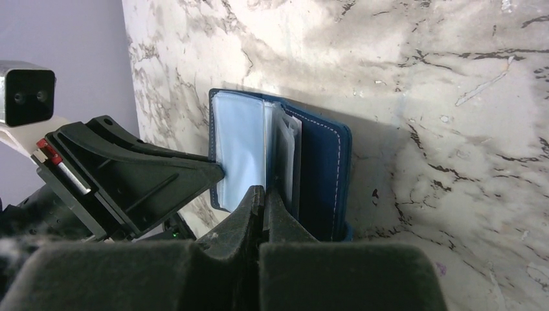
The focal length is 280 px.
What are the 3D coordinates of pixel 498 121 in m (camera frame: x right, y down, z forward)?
(0.071, -0.011, 0.088)

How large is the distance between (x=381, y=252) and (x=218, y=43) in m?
0.22

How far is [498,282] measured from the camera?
98mm

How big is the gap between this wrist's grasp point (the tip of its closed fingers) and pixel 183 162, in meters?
0.10

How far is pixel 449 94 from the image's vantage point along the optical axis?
0.10 meters

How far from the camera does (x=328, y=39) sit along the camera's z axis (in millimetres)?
136

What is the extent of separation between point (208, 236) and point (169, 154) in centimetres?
16.6

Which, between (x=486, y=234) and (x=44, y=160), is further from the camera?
(x=44, y=160)

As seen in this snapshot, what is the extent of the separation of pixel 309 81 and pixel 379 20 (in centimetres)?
4.8

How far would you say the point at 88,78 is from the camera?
50.9cm

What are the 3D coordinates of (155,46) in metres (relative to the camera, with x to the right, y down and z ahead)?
(-0.155, -0.142, 0.359)

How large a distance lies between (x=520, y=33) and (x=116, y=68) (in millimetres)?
598

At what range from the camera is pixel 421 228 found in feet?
0.38

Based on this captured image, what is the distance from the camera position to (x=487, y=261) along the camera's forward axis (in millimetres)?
99

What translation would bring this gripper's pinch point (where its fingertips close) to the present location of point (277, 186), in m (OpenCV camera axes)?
(0.006, -0.003, 0.006)

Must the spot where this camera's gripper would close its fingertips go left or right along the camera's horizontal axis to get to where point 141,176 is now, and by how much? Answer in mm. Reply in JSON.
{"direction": "left", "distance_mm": 97}

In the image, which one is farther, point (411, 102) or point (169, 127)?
point (169, 127)

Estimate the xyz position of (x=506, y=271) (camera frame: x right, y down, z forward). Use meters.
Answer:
(0.079, 0.039, 0.095)

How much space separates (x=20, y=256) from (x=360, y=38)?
300mm

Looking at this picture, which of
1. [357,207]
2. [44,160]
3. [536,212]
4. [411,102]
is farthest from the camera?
[44,160]

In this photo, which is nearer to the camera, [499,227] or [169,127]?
[499,227]

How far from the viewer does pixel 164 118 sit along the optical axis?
1.279ft

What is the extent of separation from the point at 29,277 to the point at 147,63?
433 mm

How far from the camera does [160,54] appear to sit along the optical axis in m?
0.35

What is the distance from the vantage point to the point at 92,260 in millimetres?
32

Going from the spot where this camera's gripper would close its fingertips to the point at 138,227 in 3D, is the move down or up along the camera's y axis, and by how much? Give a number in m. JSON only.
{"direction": "down", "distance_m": 0.035}

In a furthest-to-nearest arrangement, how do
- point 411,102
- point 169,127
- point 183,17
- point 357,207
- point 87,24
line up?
point 87,24, point 169,127, point 183,17, point 357,207, point 411,102
